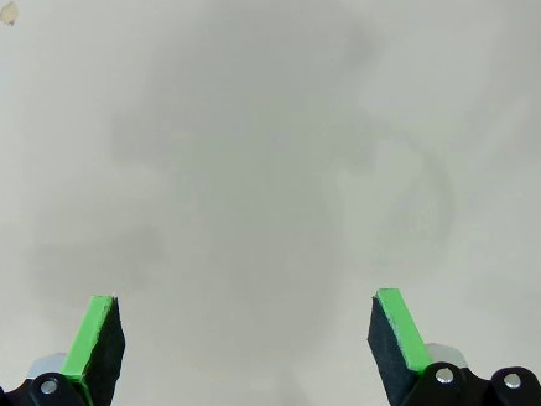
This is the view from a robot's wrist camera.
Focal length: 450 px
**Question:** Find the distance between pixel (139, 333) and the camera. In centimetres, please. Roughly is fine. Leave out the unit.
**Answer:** 29

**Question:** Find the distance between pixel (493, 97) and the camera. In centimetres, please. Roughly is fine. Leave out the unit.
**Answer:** 25

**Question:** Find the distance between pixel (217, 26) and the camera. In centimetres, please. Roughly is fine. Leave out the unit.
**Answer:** 26

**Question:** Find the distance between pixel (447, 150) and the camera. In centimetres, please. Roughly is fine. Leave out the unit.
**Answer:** 26

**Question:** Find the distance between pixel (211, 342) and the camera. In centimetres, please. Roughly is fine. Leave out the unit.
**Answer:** 28

